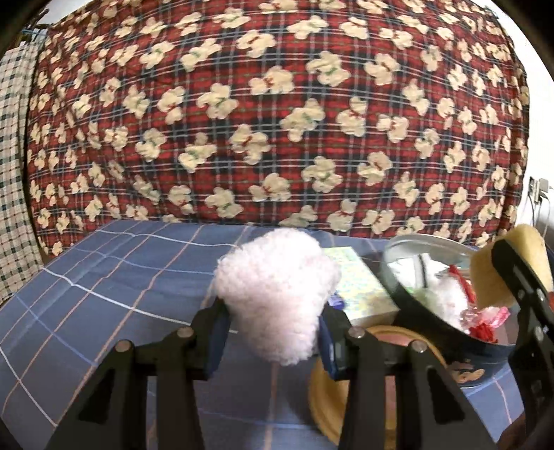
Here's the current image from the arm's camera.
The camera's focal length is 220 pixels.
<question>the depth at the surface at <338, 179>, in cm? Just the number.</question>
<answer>40.4</answer>
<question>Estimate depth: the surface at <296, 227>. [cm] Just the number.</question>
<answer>46.6</answer>
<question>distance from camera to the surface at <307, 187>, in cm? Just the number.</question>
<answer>41.2</answer>
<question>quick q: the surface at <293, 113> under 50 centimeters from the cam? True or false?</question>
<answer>True</answer>
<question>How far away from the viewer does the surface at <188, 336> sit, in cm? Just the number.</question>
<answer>7.1</answer>
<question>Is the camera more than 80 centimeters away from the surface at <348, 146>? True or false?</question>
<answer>False</answer>
